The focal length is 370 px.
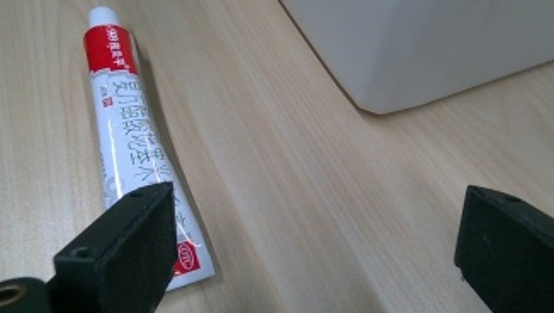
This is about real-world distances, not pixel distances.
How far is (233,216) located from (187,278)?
0.030 meters

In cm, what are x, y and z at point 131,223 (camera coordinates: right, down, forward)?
(-2.8, 1.3, 7.1)

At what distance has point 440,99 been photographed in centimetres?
17.8

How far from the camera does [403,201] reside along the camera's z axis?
5.84 inches

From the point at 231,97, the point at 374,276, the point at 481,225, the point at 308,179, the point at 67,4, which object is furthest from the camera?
the point at 67,4

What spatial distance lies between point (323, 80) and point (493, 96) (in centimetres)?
8.4

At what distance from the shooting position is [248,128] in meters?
0.164

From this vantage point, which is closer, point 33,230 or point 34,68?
point 33,230

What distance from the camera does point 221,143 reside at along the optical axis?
158mm

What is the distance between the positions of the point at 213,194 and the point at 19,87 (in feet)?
0.344

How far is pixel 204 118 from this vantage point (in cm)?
16.5

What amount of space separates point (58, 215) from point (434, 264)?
141mm

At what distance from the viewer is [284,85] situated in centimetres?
17.8

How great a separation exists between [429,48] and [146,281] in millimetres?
123

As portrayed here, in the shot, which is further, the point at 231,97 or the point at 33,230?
the point at 231,97

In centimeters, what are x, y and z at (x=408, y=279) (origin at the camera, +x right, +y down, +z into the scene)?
(4.8, 4.5, 13.1)

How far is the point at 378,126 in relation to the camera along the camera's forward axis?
168 millimetres

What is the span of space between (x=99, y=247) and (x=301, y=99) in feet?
0.415

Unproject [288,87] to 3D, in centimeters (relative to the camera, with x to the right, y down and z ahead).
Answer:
(0.5, -3.3, 17.8)

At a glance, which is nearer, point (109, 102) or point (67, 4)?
point (109, 102)

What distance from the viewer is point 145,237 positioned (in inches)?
2.91

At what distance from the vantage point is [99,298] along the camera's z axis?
0.196ft

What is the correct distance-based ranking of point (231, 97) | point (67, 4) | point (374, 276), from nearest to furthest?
point (374, 276) < point (231, 97) < point (67, 4)
